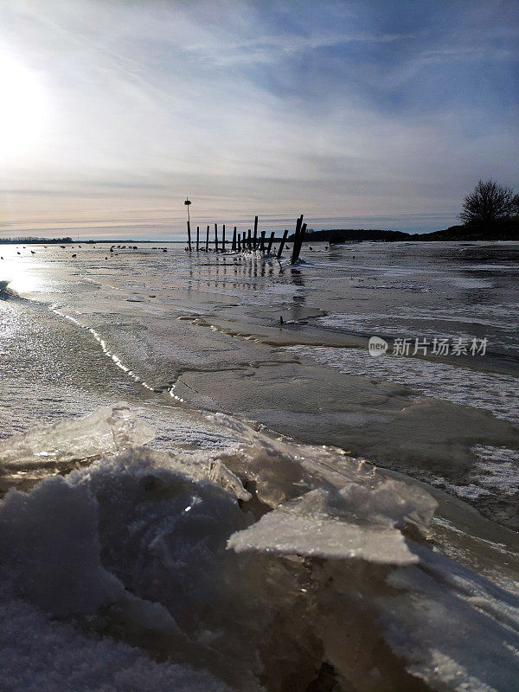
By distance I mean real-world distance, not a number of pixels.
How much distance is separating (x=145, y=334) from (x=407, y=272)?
498 inches

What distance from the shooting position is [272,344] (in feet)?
16.1

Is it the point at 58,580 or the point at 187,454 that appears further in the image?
the point at 187,454

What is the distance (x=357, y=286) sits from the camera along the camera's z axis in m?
11.3

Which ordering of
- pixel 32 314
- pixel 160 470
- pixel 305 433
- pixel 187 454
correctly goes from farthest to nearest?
pixel 32 314, pixel 305 433, pixel 187 454, pixel 160 470

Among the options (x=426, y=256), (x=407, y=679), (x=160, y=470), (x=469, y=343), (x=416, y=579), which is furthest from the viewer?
(x=426, y=256)

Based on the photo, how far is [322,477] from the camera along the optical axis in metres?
1.56

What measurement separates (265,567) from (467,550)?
0.82 metres

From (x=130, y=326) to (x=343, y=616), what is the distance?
502 cm

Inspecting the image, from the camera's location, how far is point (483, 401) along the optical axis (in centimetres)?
315

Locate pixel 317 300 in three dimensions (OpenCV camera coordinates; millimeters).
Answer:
(1197, -945, 8891)

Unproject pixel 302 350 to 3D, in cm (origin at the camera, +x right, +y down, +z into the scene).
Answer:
(47, 5, 464)

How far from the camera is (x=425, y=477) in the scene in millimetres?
2104

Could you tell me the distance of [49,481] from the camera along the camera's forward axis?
1.15 m

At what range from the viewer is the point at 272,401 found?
309 cm

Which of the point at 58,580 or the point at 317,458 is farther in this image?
the point at 317,458

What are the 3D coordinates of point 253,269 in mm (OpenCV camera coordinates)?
(-268, -3647, 20359)

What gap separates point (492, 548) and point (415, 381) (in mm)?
2144

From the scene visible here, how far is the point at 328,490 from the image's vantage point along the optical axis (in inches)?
55.2

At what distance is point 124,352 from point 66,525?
3275 millimetres

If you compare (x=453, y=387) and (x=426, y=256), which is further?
(x=426, y=256)

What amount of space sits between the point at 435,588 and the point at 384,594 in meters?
0.14

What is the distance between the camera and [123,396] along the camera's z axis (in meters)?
2.90
